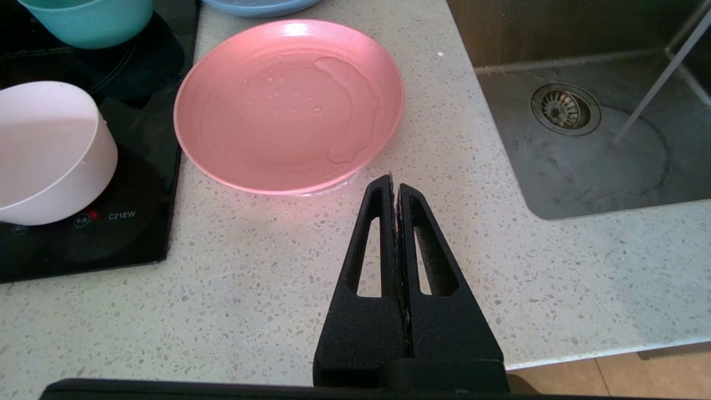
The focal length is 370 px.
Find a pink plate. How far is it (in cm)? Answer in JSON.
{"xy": [289, 105], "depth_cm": 34.7}
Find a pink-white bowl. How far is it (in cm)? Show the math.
Location: (47, 150)
Edge pixels: (58, 81), (58, 220)
Size in the image = 220 − 81 = 139 px
True size ≈ 11.5 cm
Distance = focal length × true size ÷ size in the image = 370 × 11.5 ÷ 139 = 30.6 cm
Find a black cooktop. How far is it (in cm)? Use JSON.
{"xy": [84, 245], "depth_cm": 29.4}
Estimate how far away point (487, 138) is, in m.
0.329
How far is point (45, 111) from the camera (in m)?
0.304
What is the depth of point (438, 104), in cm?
34.7
